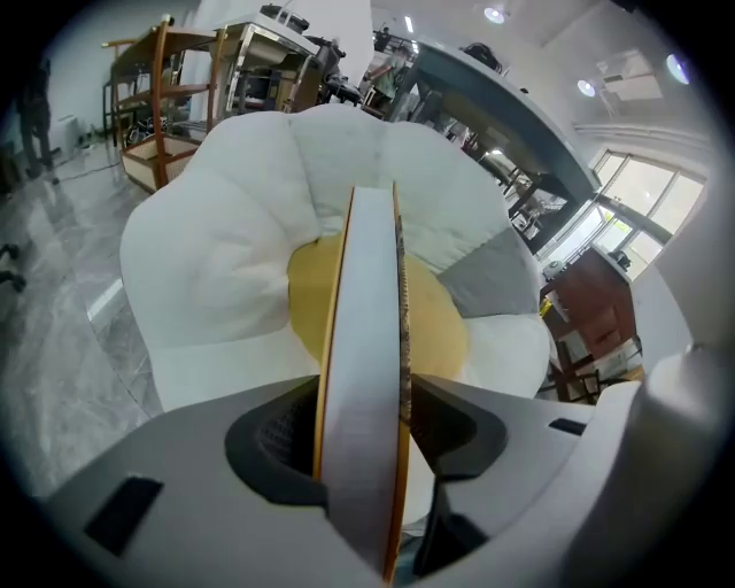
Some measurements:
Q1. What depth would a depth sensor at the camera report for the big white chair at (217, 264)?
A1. I'd estimate 6.3 in.

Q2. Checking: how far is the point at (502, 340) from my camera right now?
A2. 12.8 in, roughly.

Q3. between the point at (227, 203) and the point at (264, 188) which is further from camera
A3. It's the point at (264, 188).

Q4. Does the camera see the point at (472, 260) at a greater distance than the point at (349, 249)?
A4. yep

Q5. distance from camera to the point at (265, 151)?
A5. Roughly 8.5 in from the viewpoint.

